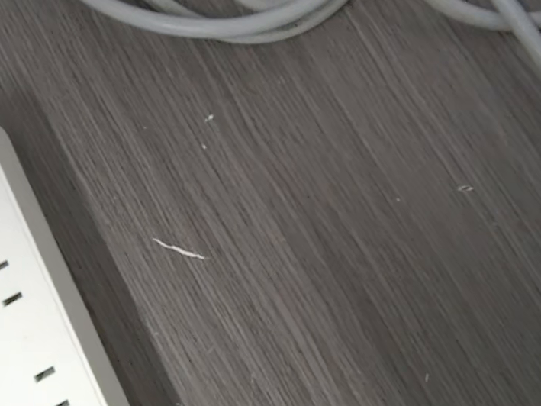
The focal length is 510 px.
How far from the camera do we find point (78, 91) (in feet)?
0.741

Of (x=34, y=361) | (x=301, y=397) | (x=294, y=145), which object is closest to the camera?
(x=34, y=361)

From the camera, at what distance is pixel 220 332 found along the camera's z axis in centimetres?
20.9

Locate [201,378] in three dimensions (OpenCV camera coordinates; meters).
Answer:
(-0.029, 0.068, 0.204)

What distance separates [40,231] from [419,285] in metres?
0.156

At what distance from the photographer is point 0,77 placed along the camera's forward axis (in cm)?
22.5

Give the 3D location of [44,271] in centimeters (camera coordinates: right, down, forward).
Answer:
(-8.6, 2.4, 18.2)

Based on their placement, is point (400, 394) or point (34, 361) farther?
point (400, 394)

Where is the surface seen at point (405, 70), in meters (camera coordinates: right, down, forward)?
(0.057, -0.052, 0.239)

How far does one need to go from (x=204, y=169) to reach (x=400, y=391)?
4.64 inches

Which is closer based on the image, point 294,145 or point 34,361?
point 34,361

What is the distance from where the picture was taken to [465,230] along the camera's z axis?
0.741ft

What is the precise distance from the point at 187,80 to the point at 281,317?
106 millimetres

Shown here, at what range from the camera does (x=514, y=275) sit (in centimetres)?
22.3

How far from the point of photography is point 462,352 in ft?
0.705

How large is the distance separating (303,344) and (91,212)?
10.5 cm

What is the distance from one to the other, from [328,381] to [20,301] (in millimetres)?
125

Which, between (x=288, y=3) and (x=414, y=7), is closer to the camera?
(x=288, y=3)

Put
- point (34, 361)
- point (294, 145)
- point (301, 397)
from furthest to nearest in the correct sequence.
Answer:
point (294, 145)
point (301, 397)
point (34, 361)

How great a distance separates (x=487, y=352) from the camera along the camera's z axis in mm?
216

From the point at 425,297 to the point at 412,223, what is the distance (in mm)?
29

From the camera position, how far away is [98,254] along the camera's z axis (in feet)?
0.696

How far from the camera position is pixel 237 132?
0.746ft
